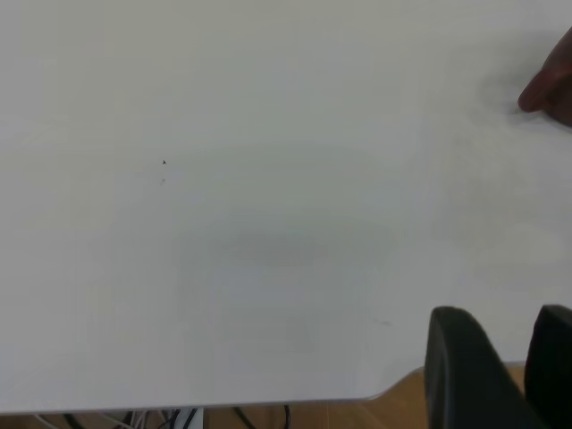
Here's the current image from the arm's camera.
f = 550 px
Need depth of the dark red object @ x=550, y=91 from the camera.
It's roughly 20.8 inches from the lens.
